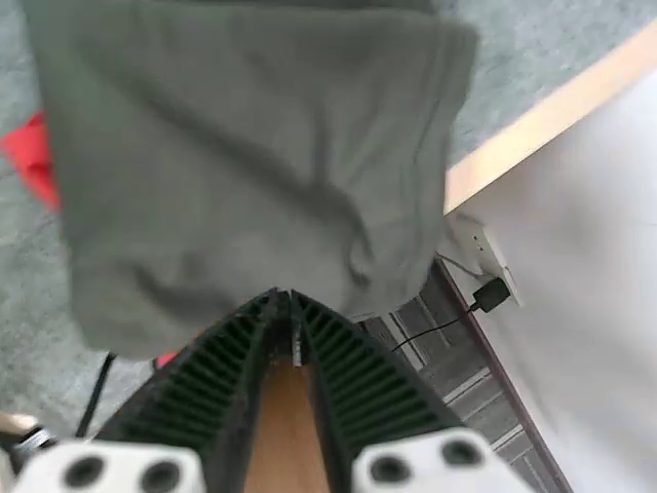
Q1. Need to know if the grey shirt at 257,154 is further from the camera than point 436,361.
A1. No

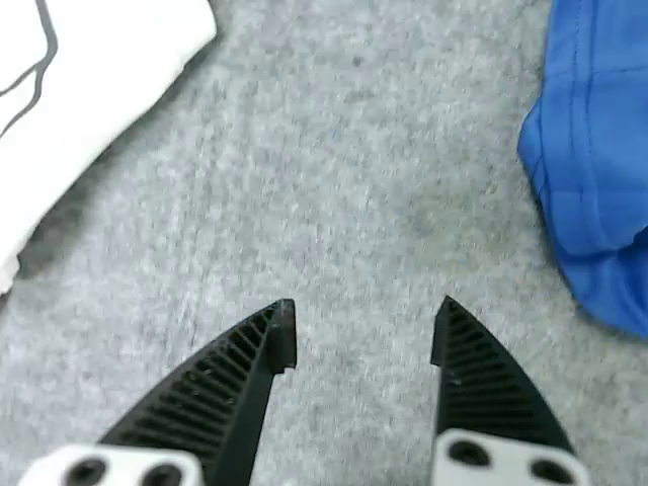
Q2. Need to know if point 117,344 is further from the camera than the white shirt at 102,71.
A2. Yes

